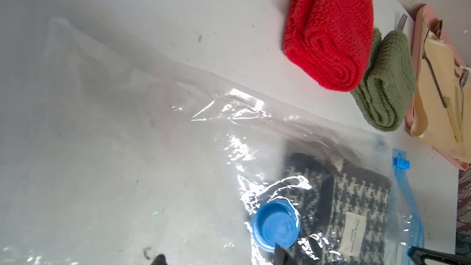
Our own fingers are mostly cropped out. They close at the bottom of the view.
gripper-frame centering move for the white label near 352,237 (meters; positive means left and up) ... -0.16, -0.12
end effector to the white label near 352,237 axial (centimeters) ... 12
